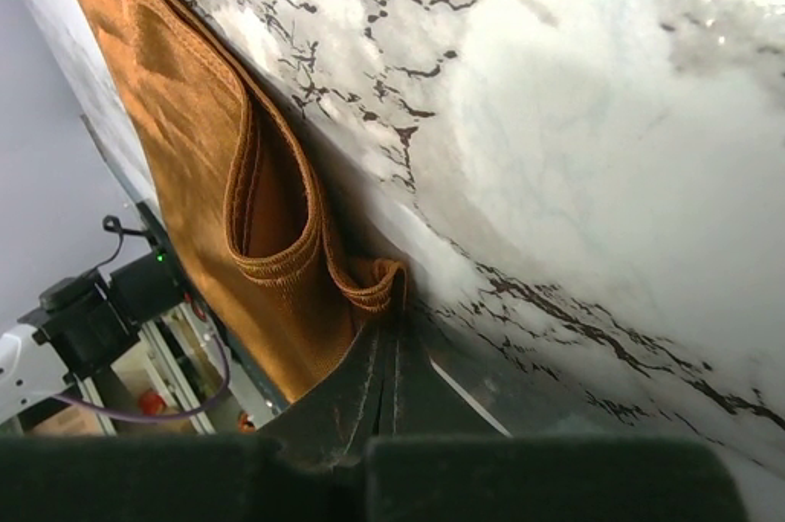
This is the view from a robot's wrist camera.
Prompt: Would the gripper have to move left or right to meet the cloth at <240, 196>?
Response: left

